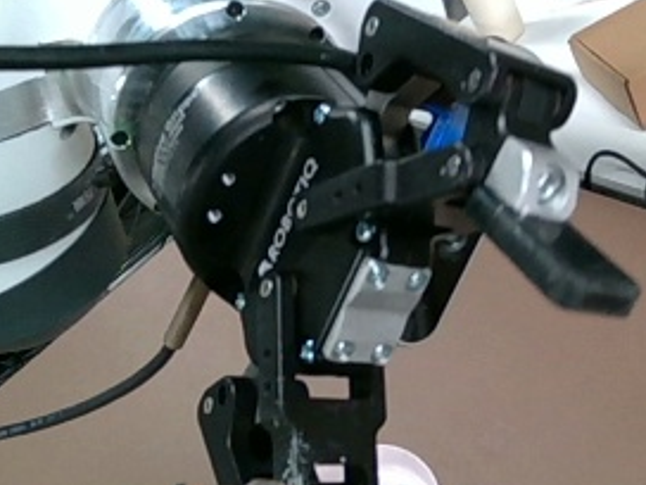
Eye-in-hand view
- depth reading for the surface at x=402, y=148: 28.0 centimetres
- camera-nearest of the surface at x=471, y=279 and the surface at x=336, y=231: the surface at x=336, y=231
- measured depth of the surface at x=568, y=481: 71.4 centimetres
